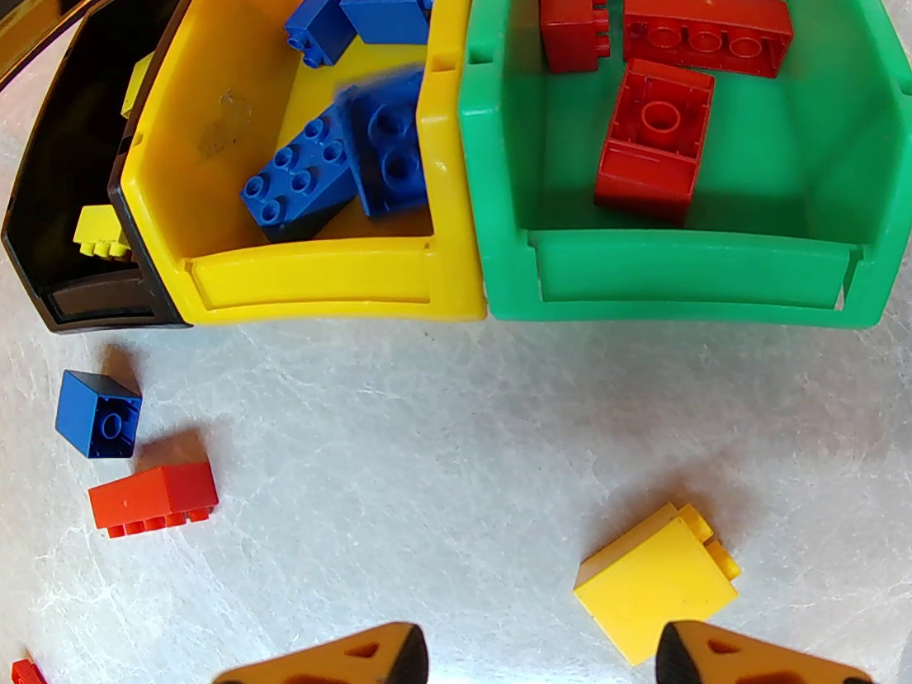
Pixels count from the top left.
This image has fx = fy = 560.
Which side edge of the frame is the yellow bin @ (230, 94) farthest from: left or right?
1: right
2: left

1

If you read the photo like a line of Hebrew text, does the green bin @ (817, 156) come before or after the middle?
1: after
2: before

2

